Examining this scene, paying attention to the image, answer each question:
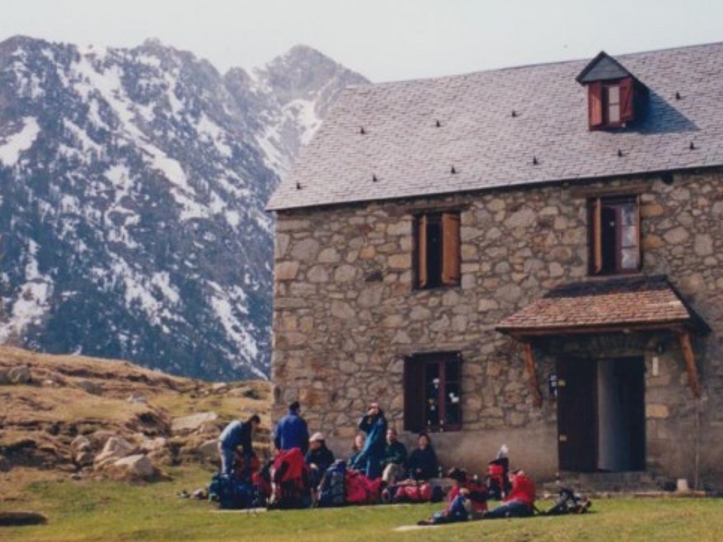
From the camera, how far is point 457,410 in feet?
89.5

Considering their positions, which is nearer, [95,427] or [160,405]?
[95,427]

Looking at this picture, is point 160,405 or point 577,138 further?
point 160,405

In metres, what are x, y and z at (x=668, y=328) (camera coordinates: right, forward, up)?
(5.26, 24.44, -1.00)

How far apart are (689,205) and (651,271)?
1.37 m

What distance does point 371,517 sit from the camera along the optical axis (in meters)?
22.7

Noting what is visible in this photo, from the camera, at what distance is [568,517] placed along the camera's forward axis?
66.4 ft

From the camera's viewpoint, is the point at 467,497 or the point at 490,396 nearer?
the point at 467,497

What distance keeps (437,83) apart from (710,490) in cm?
1184

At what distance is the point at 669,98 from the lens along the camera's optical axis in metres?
27.7

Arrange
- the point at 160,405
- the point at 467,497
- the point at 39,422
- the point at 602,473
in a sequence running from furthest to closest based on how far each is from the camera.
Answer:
1. the point at 160,405
2. the point at 39,422
3. the point at 602,473
4. the point at 467,497

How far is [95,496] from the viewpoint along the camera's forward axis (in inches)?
1102

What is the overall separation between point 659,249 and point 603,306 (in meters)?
1.61

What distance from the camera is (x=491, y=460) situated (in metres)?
26.7

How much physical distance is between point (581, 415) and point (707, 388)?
2.63 m

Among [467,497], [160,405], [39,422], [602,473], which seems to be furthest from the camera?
[160,405]

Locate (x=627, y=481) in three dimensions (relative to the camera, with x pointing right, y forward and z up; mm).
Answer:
(4721, 25382, -3741)

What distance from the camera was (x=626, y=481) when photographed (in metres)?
25.4

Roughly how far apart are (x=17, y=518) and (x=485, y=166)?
1064 centimetres

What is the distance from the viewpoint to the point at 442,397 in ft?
90.0

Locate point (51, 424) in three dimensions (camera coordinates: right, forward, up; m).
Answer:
(-6.94, 33.71, -3.45)

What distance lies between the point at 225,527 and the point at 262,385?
977 inches

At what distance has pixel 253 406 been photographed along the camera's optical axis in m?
41.8
